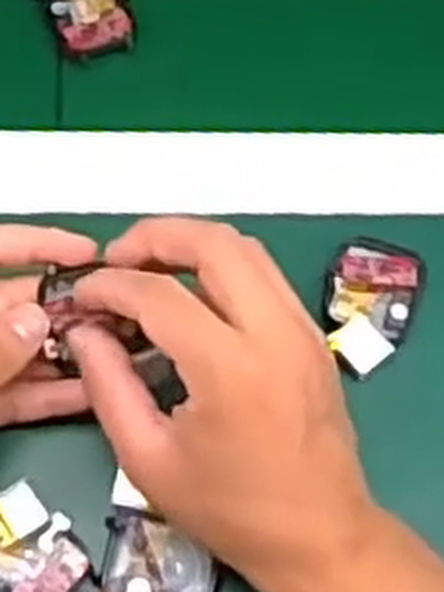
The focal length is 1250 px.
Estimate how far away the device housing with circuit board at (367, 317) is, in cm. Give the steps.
Edges: (365, 239), (365, 379)
Real span ≈ 5.9 cm
Span in pixels = 379 - 239 = 140 px
Depth = focal length · real span / span in pixels = 1250 · 5.9 / 140 = 52.7 cm
